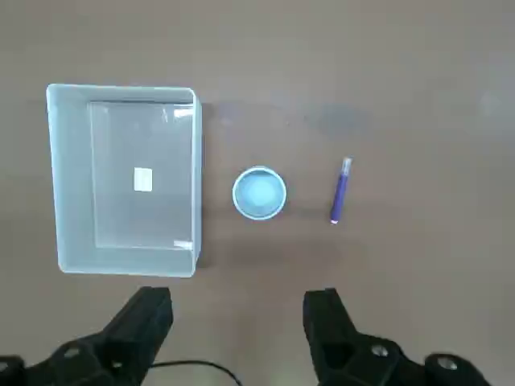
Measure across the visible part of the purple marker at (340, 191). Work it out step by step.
Actual span ≈ 13.4 cm
Edge pixels: (333, 224), (348, 158)
Span in the image = √((348 - 333)² + (224 - 158)²) = 68 px
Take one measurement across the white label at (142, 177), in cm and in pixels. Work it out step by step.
Actual span ≈ 4.5 cm
Edge pixels: (142, 168), (142, 190)
Span in the image = 190 - 168 = 22 px
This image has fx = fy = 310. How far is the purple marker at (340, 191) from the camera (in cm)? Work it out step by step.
Depth = focal length × actual span / span in the image = 310 × 13.4 / 68 = 61.1 cm
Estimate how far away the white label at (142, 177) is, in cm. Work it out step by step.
Depth = focal length × actual span / span in the image = 310 × 4.5 / 22 = 63.4 cm
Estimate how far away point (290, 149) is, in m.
0.611
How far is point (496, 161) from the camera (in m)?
0.616
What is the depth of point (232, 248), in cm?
64.3
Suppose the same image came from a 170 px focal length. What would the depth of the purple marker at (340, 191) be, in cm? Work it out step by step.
Depth = focal length × actual span / span in the image = 170 × 13.4 / 68 = 33.5 cm
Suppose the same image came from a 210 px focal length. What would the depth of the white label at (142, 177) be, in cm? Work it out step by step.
Depth = focal length × actual span / span in the image = 210 × 4.5 / 22 = 43.0 cm
